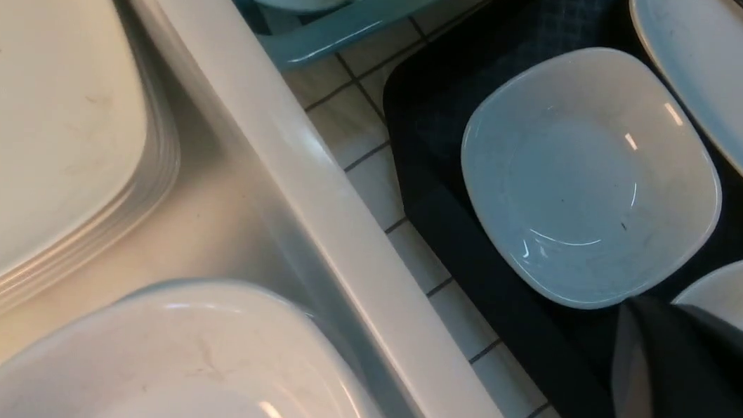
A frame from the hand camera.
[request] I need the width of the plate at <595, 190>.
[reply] 12.3 cm
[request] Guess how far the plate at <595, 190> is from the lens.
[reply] 34.6 cm
